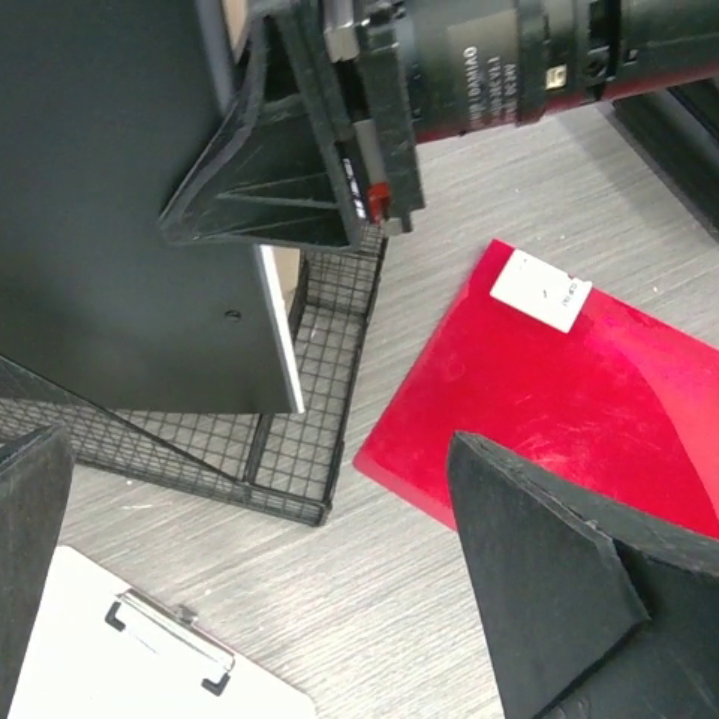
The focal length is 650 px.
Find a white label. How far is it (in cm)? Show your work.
Location: (535, 285)
Endpoints: (502, 271), (580, 309)
Apparent size = √((580 - 502)² + (309 - 271)²) = 87 px
Actual size ≈ 7.2 cm
Distance from the camera = focal length · actual size / apparent size = 650 · 7.2 / 87 = 53.8 cm
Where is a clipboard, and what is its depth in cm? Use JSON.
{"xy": [125, 659], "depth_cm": 43.7}
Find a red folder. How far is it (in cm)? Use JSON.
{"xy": [644, 415], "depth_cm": 51.5}
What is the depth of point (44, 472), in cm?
13.1
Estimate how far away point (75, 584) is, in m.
0.46
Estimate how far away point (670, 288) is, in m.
0.57
